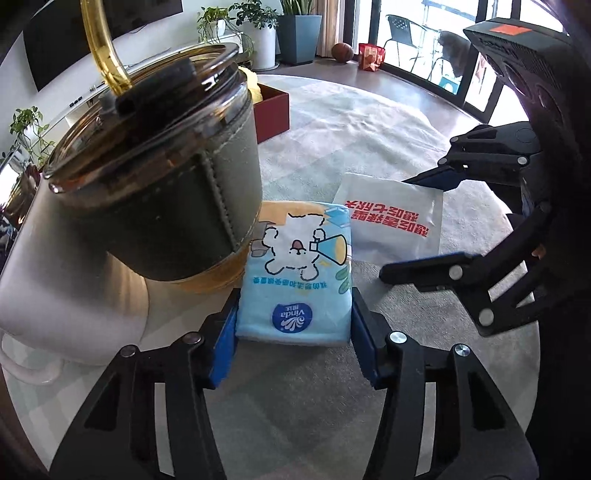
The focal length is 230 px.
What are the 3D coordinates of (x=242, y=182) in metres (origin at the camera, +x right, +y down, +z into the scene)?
(-0.018, -0.018, 0.076)

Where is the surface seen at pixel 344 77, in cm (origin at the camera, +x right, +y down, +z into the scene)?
(42.5, -132.7, 153.9)

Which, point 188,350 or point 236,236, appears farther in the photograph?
point 236,236

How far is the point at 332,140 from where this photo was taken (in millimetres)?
206

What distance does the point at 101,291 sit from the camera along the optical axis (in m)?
0.075

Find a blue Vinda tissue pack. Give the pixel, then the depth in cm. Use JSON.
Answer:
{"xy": [295, 273], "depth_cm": 10.4}

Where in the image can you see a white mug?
(70, 277)

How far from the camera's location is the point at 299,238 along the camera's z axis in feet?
0.369

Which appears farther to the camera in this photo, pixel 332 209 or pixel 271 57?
pixel 271 57

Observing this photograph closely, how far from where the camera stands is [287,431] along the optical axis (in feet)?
0.273

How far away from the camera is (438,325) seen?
110mm

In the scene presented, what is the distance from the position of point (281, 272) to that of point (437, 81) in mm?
2455

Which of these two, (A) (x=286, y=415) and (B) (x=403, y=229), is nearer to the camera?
(A) (x=286, y=415)

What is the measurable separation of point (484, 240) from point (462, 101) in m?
2.146

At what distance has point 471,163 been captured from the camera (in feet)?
0.354

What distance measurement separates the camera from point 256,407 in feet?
0.298

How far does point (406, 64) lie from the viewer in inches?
63.17

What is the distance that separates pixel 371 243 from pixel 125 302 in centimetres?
14.6

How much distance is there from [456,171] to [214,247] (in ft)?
0.496
